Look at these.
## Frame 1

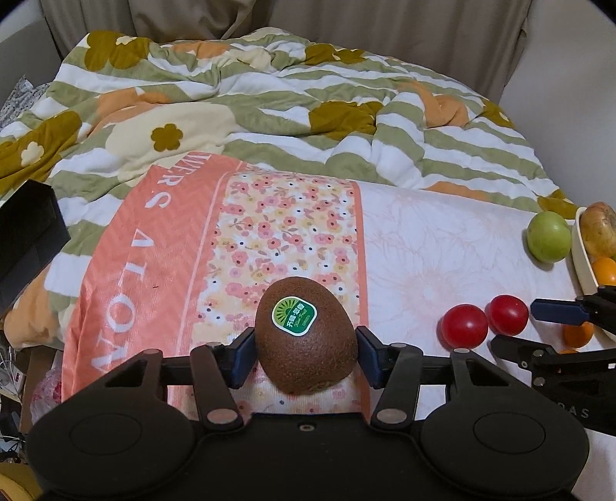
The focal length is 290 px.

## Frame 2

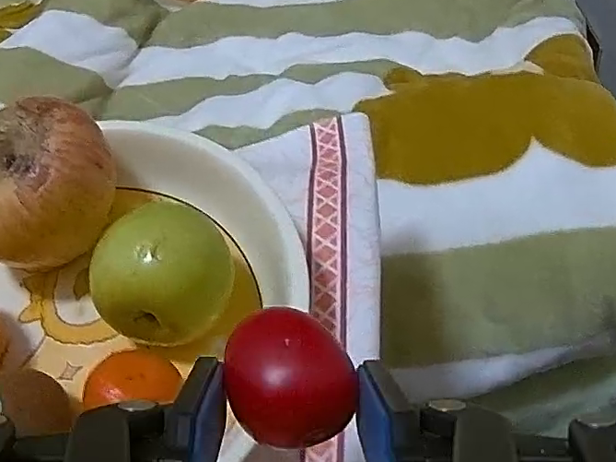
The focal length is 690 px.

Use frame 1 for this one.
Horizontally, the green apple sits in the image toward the right.
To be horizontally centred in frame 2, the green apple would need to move right.
